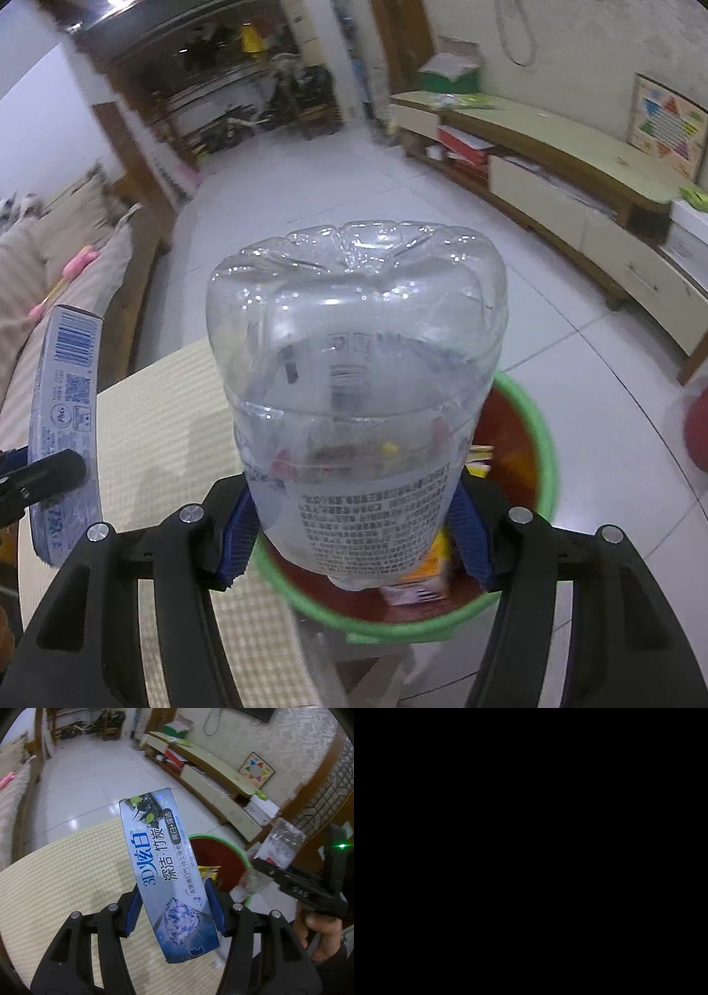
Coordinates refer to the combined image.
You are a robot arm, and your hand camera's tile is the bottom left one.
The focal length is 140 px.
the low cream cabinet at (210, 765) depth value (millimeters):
997
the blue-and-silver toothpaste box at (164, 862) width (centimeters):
4.7
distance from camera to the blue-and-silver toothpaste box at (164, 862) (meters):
0.101
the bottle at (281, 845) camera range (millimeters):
148
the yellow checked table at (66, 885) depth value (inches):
7.9
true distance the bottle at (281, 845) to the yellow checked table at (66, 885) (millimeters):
380
